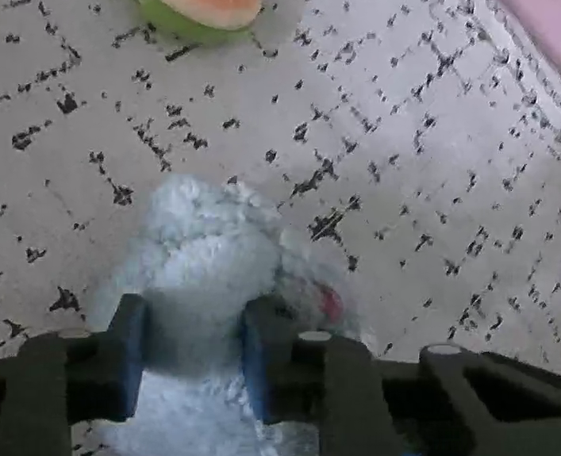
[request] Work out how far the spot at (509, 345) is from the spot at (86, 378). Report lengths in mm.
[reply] 246 mm
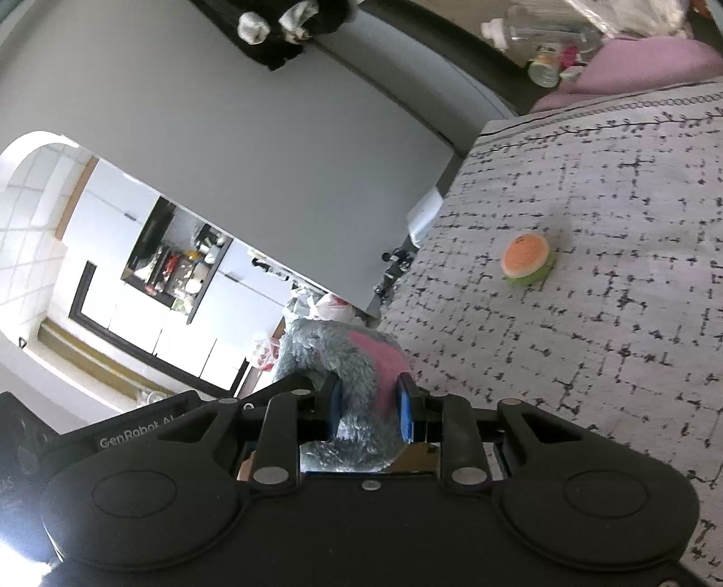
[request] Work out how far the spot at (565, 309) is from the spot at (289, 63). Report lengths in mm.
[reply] 1460 mm
